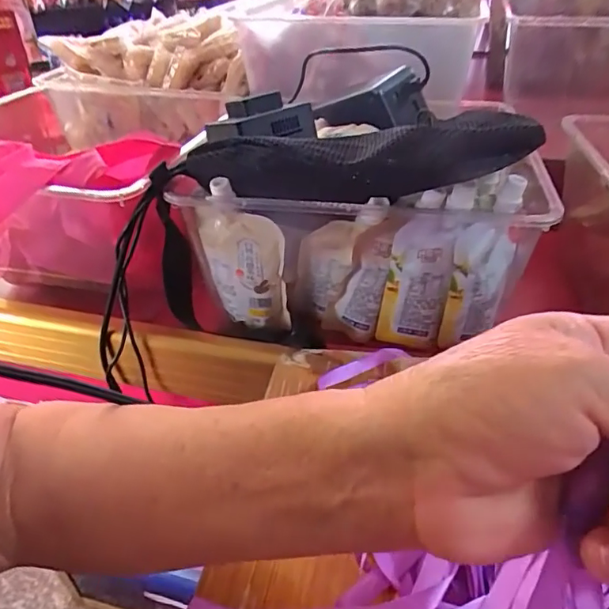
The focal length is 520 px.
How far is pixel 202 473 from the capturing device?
0.200 m

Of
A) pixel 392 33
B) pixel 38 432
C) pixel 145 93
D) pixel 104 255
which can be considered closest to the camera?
pixel 38 432

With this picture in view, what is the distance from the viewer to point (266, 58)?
64.3 cm

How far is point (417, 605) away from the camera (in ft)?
0.722

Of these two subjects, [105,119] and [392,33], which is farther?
[105,119]

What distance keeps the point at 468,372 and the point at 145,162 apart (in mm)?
420

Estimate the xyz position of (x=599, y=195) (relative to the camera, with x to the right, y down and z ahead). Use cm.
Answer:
(28.9, -10.6, 50.5)

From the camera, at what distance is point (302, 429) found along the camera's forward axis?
0.585 feet

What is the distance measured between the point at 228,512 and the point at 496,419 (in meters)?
0.105

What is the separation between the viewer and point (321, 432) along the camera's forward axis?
0.172 metres

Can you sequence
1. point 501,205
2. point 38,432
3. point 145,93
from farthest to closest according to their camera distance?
point 145,93
point 501,205
point 38,432

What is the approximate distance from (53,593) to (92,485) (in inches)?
37.66

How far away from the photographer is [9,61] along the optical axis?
2.040 meters

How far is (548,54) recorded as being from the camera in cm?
82.3

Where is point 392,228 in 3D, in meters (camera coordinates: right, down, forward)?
(0.066, -0.057, 0.387)

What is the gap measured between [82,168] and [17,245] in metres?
0.107

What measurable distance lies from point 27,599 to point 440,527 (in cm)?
109.0

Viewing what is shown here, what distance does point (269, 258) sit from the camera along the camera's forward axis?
0.423 metres

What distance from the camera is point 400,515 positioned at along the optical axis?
0.160 m

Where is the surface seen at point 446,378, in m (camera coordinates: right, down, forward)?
(0.042, 0.022, 0.154)

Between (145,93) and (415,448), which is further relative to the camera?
(145,93)

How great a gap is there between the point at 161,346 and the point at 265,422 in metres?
0.286
